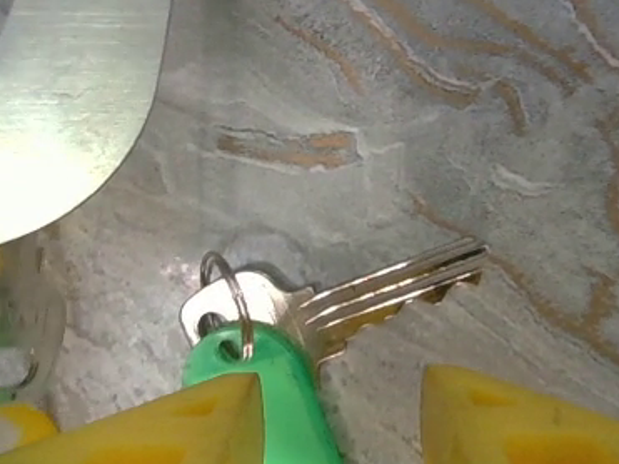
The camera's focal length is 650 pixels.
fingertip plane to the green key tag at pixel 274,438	0.7 cm
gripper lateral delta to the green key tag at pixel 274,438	1.1 cm left
